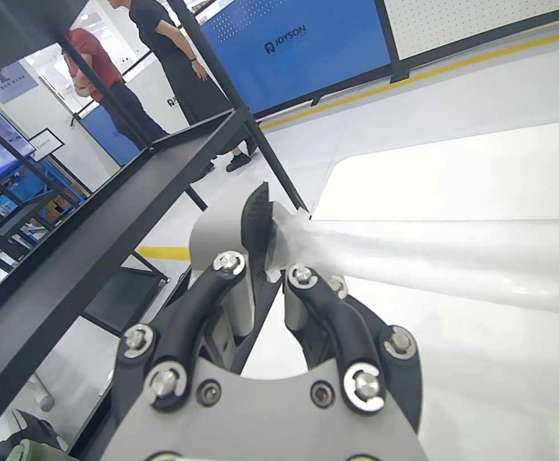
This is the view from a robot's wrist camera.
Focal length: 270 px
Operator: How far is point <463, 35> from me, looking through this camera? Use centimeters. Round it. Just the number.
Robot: 170
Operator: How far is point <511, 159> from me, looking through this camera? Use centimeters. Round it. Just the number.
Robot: 31
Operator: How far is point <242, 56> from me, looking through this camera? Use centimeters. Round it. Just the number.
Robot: 232
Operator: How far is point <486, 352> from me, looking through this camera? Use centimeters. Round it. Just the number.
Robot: 21
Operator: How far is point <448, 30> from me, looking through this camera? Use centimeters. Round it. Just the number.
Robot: 170
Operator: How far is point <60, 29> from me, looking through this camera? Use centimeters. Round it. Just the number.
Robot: 48
